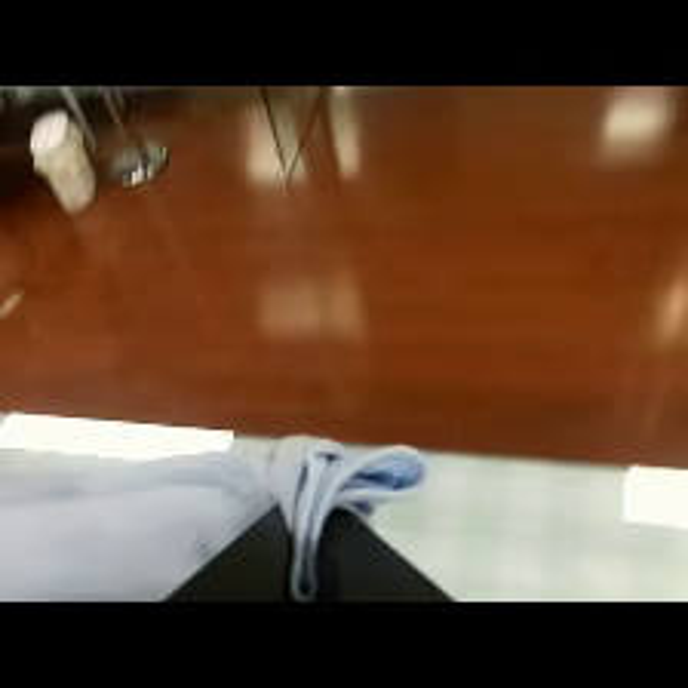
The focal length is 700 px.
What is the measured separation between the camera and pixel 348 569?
14.8 cm

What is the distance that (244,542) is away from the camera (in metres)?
0.160
